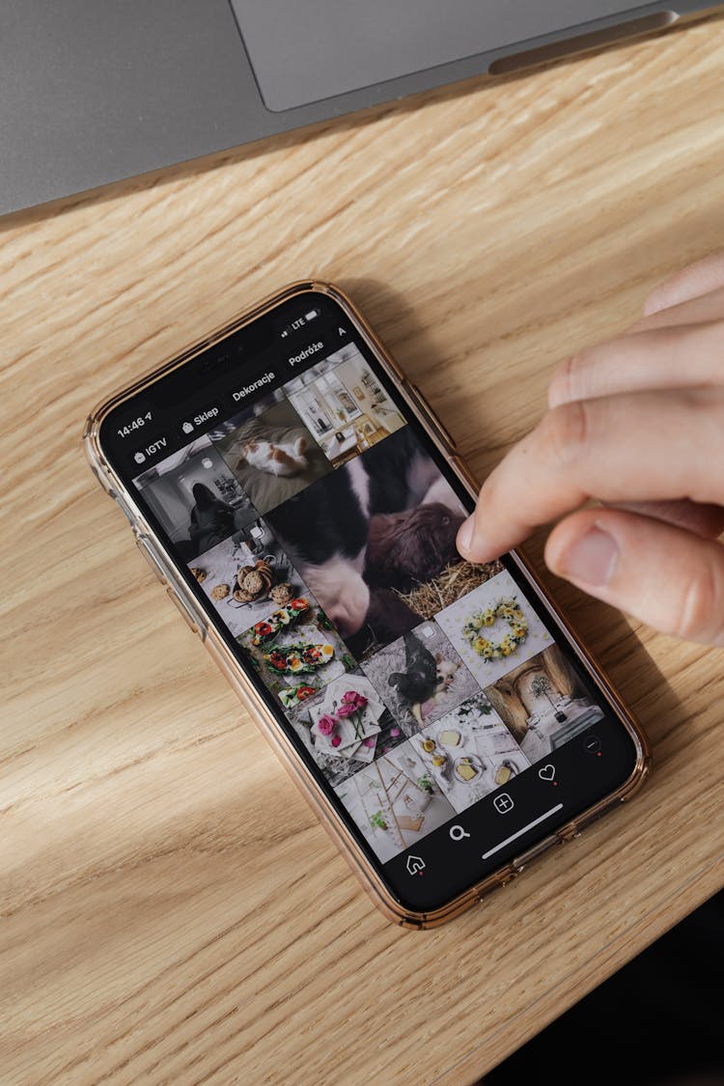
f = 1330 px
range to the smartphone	31.2 cm
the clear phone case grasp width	7.3 cm
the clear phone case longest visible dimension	14.5 cm
